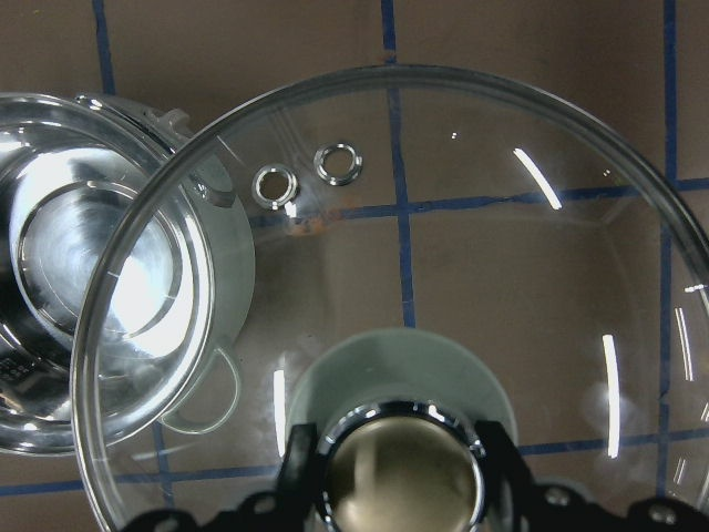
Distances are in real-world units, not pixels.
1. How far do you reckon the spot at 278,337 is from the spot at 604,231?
30.0 cm
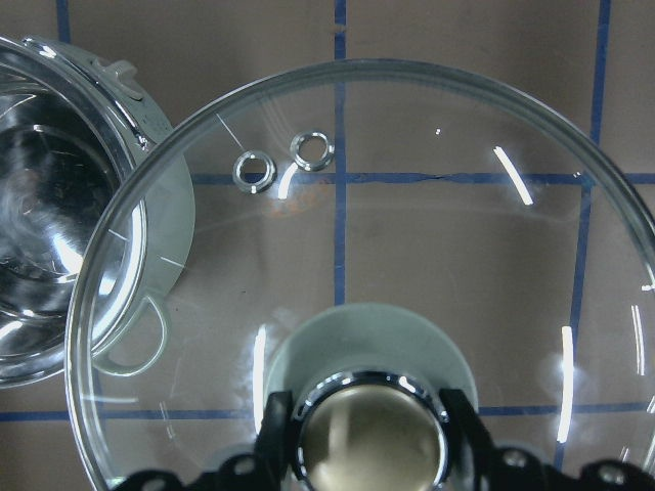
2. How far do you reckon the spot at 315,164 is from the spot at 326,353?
27.2 cm
